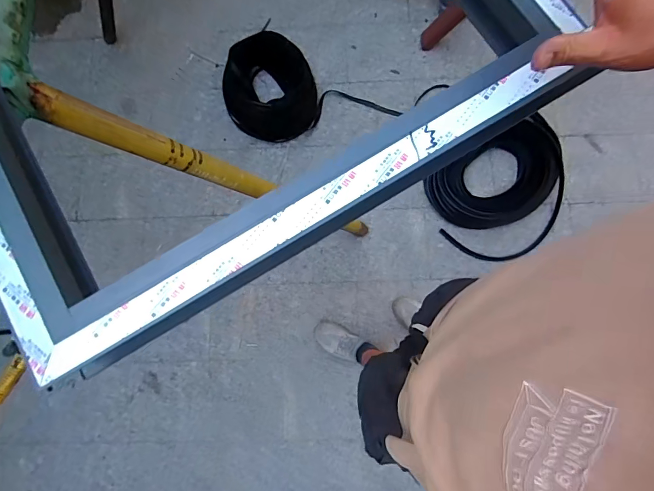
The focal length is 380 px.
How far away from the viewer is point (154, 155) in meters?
0.762

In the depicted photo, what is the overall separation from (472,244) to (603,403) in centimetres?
144.1

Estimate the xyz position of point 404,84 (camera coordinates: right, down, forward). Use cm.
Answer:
(34.4, -71.5, 170.5)

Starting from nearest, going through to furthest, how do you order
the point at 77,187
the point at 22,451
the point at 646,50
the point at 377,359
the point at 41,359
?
the point at 646,50 → the point at 41,359 → the point at 377,359 → the point at 22,451 → the point at 77,187

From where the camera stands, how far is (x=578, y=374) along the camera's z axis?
22.8 cm

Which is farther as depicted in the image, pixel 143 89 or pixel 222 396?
pixel 143 89

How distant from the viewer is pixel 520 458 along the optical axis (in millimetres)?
230

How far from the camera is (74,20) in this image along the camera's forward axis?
1.848 m

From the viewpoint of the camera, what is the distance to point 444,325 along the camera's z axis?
1.433 feet

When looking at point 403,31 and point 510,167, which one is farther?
point 403,31

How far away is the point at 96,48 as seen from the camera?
1851mm

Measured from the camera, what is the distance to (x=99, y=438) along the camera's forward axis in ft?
4.812

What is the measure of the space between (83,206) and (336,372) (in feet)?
4.243

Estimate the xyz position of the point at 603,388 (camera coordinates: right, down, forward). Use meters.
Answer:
(0.152, 0.079, 0.211)

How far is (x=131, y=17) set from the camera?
184.7 cm

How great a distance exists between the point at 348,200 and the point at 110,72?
193.6cm

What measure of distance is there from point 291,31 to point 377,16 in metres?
0.423

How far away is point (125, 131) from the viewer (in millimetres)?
698

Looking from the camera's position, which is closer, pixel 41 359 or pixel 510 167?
pixel 41 359

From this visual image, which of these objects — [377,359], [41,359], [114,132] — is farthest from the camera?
[377,359]

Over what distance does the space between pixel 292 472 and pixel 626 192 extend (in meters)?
1.796

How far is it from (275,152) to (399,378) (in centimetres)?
122.9

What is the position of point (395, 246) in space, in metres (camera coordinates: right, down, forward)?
(0.283, 0.003, 1.585)
